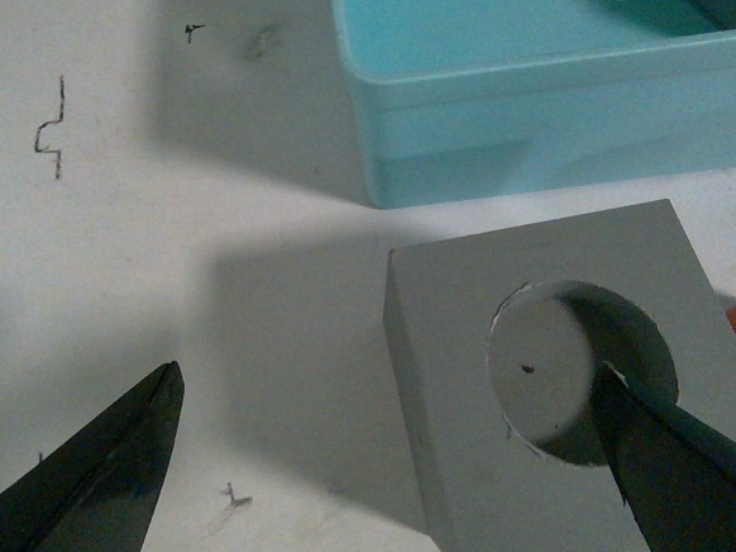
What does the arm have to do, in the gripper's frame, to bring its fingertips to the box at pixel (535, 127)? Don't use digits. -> Three inches to the right, then one inch up, then four inches forward
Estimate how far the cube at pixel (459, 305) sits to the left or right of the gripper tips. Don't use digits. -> One inch to the right
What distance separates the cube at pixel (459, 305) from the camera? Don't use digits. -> Six inches
